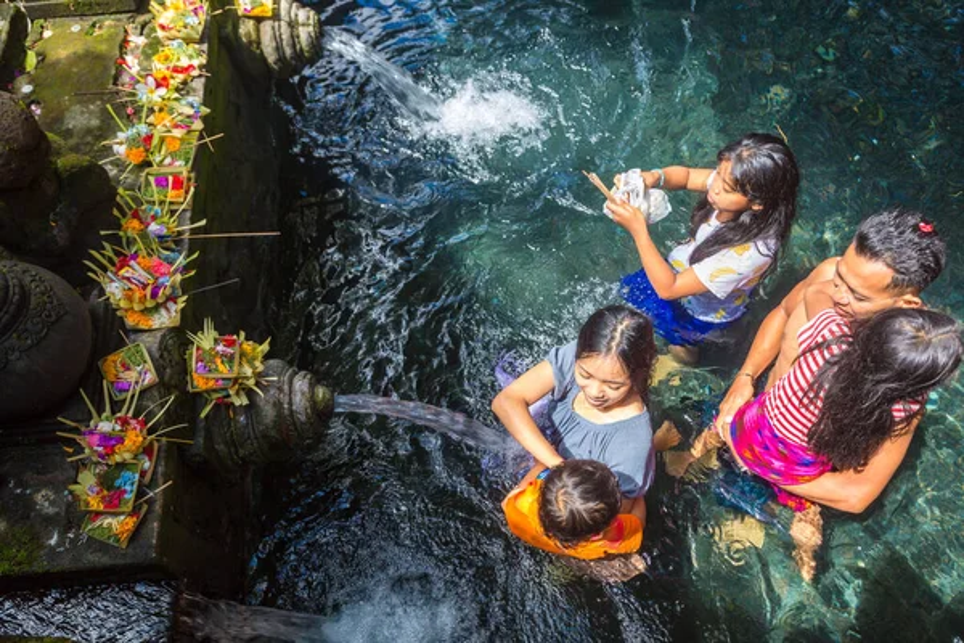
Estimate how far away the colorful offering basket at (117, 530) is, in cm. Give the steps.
Endpoints: (81, 528), (142, 519)
Physical size ≈ 24.8 cm
Apparent size = √((142 - 81)² + (528 - 519)²) = 62 px
Focal length ≈ 660 px
Distance = focal length × physical size / apparent size = 660 × 24.8 / 62 = 264.0 cm
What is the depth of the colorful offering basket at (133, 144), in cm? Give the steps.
Endpoints: (111, 143), (153, 143)
Physical size ≈ 23.1 cm
Apparent size = 153 - 111 = 42 px
Distance = focal length × physical size / apparent size = 660 × 23.1 / 42 = 363.0 cm
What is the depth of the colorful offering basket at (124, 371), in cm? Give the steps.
Endpoints: (105, 380), (151, 359)
Physical size ≈ 22.6 cm
Apparent size = √((151 - 105)² + (380 - 359)²) = 51 px
Distance = focal length × physical size / apparent size = 660 × 22.6 / 51 = 292.5 cm
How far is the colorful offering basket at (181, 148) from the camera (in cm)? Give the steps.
Endpoints: (154, 164), (199, 131)
Physical size ≈ 31.0 cm
Apparent size = √((199 - 154)² + (164 - 131)²) = 56 px
Distance = focal length × physical size / apparent size = 660 × 31.0 / 56 = 365.4 cm
